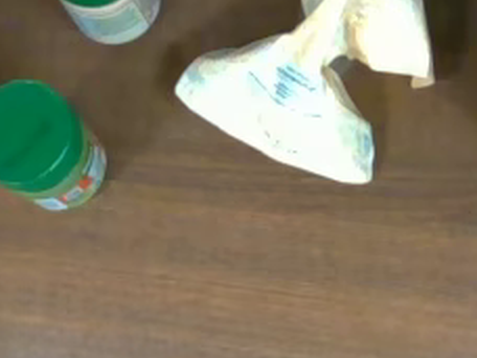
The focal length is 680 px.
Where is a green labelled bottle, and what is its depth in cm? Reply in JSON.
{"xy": [40, 153], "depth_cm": 41.0}
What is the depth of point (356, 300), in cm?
45.5
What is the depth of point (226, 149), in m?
0.481
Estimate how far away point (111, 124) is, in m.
0.495
